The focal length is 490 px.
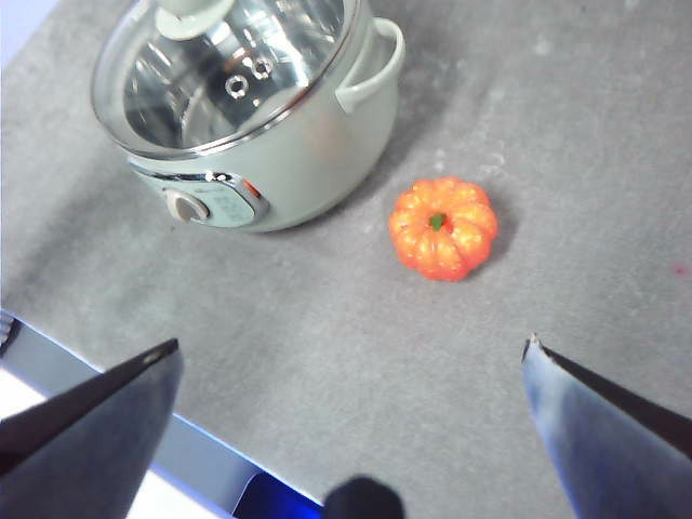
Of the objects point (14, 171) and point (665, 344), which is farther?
point (14, 171)

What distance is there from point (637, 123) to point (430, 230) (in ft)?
0.649

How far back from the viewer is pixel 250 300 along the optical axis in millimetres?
444

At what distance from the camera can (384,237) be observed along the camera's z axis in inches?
16.86

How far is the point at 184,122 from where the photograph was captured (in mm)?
497

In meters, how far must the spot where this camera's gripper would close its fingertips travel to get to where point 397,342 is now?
0.256

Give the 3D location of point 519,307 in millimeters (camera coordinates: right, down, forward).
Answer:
(124, 37, 366)

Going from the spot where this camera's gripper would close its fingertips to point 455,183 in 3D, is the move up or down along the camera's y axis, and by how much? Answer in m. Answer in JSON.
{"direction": "up", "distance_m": 0.083}

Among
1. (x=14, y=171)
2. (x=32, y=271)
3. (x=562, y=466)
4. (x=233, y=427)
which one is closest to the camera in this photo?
(x=562, y=466)

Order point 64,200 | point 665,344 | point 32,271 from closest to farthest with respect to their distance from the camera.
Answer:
point 665,344
point 32,271
point 64,200

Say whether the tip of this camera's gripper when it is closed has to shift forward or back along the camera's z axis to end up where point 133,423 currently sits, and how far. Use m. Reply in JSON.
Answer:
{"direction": "back", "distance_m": 0.031}

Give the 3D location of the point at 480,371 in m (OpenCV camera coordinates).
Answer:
(0.092, 0.083, 0.356)

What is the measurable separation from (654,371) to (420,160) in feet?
0.818

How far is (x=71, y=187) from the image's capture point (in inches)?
23.08

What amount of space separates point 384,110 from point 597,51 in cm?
20.4

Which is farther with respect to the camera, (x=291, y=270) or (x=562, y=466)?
(x=291, y=270)

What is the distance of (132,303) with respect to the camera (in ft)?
1.589

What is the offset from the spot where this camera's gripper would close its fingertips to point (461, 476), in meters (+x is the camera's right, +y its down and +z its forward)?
(0.072, 0.122, 0.198)

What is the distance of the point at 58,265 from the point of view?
0.538 metres

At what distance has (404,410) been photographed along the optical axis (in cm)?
36.1

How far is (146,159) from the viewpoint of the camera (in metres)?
0.366

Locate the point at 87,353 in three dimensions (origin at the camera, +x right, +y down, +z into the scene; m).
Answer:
(-0.259, 0.092, 0.475)

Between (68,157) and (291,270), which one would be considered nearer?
(291,270)

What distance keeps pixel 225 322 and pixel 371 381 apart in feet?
0.490

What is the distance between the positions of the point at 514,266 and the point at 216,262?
0.274 m

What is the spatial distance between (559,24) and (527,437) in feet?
1.232

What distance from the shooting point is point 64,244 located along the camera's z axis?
1.800 ft
